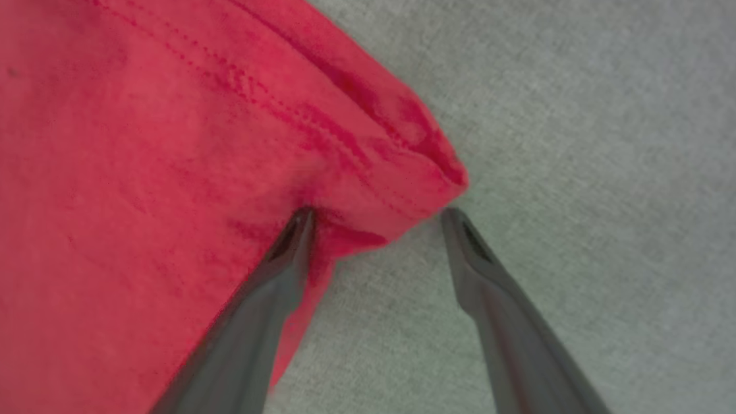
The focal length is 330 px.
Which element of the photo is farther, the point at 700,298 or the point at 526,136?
the point at 700,298

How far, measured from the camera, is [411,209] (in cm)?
10.3

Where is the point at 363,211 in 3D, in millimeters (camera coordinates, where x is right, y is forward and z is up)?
(-2, 103, -1)

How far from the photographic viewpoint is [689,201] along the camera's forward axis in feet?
0.370

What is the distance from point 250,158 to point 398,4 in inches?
2.42

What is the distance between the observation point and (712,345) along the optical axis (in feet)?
0.447

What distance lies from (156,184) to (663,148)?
168mm

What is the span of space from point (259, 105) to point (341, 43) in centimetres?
3.0

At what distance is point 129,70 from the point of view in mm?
90

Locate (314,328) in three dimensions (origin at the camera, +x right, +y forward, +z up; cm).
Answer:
(-1.9, 11.4, -4.2)

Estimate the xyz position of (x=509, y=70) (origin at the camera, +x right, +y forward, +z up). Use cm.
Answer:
(4.2, 9.4, 4.1)

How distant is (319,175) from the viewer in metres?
0.100

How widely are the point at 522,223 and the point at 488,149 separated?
29 millimetres

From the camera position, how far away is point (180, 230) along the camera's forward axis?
105 millimetres

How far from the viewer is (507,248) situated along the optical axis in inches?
4.36

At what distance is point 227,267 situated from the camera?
4.10 inches

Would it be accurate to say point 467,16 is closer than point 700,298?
Yes

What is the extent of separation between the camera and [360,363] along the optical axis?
4.76 inches

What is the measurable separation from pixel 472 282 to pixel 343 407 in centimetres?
8.4

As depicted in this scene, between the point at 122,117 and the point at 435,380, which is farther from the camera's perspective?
the point at 435,380

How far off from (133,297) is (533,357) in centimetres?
11.7
